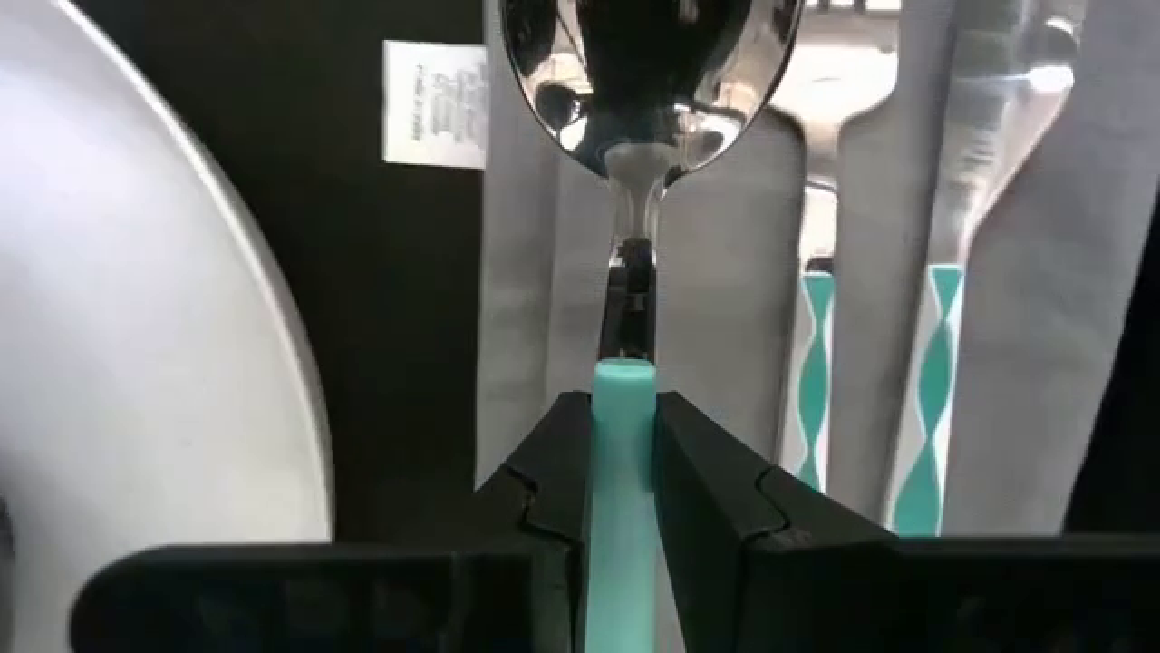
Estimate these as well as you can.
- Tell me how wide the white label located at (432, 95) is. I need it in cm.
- Probably around 2.3 cm.
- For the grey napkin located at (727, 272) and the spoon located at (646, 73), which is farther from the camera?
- That would be the grey napkin.
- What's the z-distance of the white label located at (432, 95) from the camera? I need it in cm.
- 12.7 cm.
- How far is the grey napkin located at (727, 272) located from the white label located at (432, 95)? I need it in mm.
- Close to 73 mm.
